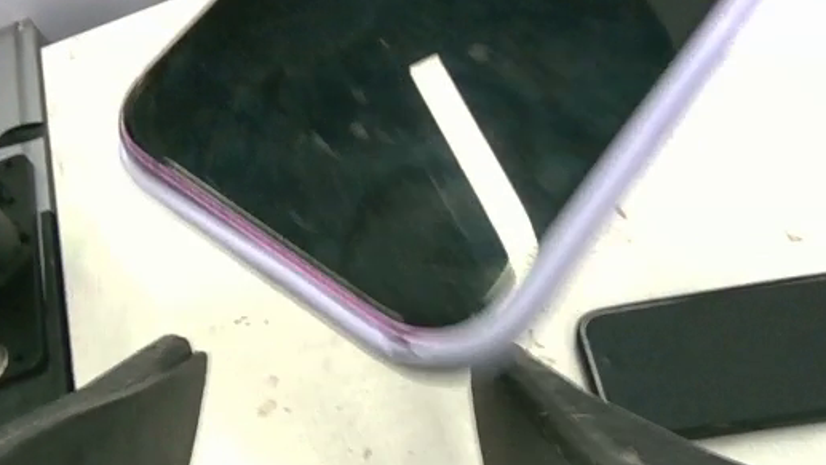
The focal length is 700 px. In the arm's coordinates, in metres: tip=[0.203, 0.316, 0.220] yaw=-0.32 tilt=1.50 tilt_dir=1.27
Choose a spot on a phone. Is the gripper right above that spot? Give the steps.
Phone: pixel (778, 352)
Where the gripper would land: (334, 355)
Offset right in the image ~ 0.182 m
Offset up in the image ~ 0.094 m
Image right, in the arm's axes = (cos(yaw), sin(yaw)) = (cos(-0.32), sin(-0.32)) = (0.949, -0.315)
Image up, in the arm's axes = (-sin(yaw), cos(yaw)) = (0.315, 0.949)
Move = offset right * image right + offset up * image up = 0.182 * (0.949, -0.315) + 0.094 * (0.315, 0.949) = (0.202, 0.032) m
New position = tip + move = (0.203, 0.316) + (0.202, 0.032) = (0.405, 0.348) m
Length of the move = sqrt(0.202**2 + 0.032**2) = 0.205 m
Lined up (within 0.02 m)? 0.205 >= 0.02, so no
